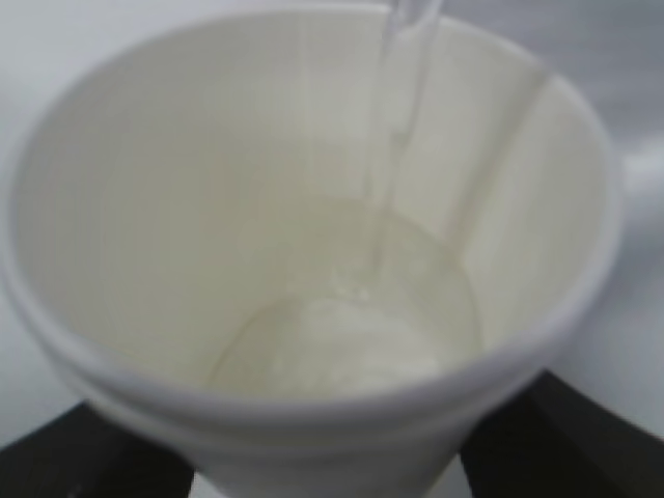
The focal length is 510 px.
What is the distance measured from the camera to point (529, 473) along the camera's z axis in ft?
0.242

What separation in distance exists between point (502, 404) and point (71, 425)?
0.066m

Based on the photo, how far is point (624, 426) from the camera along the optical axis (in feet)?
0.234

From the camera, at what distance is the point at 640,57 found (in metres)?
0.232

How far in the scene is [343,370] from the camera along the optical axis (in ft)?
0.486

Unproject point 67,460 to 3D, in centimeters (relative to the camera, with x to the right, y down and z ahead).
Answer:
(-3.3, 2.9, 6.4)

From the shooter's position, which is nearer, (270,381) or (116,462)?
(116,462)

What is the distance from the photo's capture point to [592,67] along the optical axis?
0.230 m

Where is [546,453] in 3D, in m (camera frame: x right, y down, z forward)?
(0.028, 0.030, 0.068)

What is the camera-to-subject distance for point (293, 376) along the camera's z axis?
148 millimetres

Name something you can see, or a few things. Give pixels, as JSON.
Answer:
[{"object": "cup", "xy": [188, 187]}]

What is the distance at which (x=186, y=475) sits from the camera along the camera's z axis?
0.097 meters

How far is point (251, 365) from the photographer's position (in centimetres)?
15.0

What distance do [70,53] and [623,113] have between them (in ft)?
0.864

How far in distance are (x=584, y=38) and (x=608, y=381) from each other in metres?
0.166

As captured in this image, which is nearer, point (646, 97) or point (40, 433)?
point (40, 433)

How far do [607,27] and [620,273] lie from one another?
0.139m

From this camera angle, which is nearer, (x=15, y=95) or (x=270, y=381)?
(x=270, y=381)
